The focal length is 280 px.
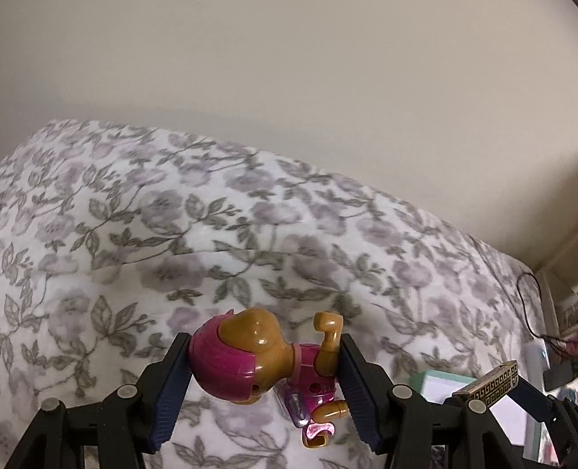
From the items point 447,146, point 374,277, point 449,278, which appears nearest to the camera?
point 374,277

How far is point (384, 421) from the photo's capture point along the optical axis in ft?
0.21

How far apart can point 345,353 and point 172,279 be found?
23.2cm

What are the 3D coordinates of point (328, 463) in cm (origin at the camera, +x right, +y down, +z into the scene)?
(4.4, 21.2, 19.0)

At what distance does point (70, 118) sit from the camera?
49.0 centimetres

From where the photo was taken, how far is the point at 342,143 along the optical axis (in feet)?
1.50

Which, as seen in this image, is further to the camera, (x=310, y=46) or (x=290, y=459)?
(x=310, y=46)

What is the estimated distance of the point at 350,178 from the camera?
0.47 m

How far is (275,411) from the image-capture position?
0.22 meters

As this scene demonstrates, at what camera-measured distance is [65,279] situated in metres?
0.24

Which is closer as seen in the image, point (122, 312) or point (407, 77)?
point (122, 312)

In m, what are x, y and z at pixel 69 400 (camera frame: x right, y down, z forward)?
(-0.212, 0.156, 0.164)

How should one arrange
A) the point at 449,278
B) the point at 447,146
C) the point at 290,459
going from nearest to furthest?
1. the point at 290,459
2. the point at 449,278
3. the point at 447,146

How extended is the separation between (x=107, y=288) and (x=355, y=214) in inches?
13.86

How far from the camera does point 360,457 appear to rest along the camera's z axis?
0.20 meters

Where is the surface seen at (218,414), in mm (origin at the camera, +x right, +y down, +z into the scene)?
(-61, 161, 202)

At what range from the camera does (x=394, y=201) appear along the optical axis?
0.46 meters

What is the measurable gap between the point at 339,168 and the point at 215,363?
44.5 cm

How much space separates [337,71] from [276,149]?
0.18m

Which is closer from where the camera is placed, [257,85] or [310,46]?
[310,46]

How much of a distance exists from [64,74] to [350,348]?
78.0cm

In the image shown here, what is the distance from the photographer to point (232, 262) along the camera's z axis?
30.3 centimetres

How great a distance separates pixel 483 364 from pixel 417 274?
0.567ft
